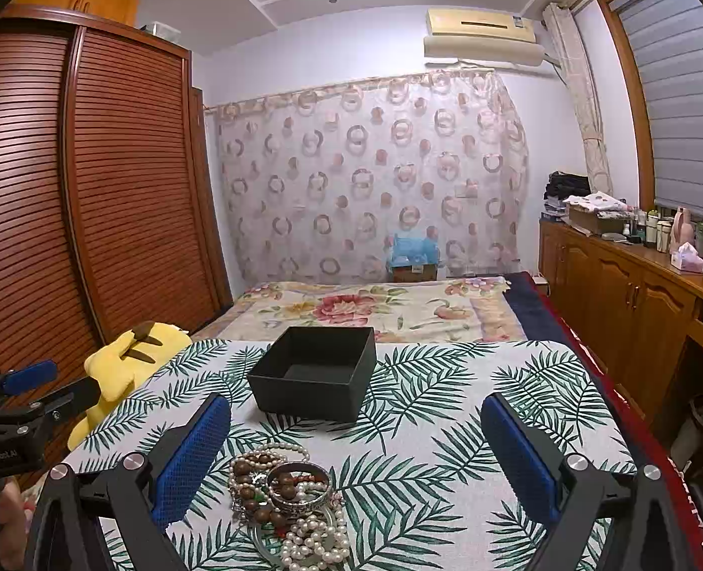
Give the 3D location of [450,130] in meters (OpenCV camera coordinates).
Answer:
(0.686, -1.108, 1.911)

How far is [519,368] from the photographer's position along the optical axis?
0.361 metres

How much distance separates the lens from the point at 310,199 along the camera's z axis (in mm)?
2220

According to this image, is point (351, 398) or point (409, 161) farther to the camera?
point (409, 161)

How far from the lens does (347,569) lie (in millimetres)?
156

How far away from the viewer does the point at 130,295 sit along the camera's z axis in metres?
0.914

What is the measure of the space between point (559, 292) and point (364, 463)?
2.037 metres

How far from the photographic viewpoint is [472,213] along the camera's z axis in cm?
205.8

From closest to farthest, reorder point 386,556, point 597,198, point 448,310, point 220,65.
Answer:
point 386,556
point 448,310
point 597,198
point 220,65

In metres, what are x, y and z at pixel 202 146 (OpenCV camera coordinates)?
(-1.148, -1.098, 2.023)

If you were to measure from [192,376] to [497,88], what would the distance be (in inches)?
95.57

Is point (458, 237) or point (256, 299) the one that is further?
point (458, 237)

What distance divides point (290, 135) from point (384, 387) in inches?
85.52

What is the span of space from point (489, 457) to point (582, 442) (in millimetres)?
108

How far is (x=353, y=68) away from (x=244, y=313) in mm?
1876

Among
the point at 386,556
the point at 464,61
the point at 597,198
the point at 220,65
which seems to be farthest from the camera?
the point at 220,65

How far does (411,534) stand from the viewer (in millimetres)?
180

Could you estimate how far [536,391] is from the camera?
0.312 metres

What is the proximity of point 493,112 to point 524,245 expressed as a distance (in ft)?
3.348

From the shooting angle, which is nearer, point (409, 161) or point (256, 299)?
point (256, 299)

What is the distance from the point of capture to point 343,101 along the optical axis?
196.0cm

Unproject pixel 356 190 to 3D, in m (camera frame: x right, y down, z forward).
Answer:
(0.031, -0.687, 2.163)

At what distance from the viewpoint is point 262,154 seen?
2149 mm
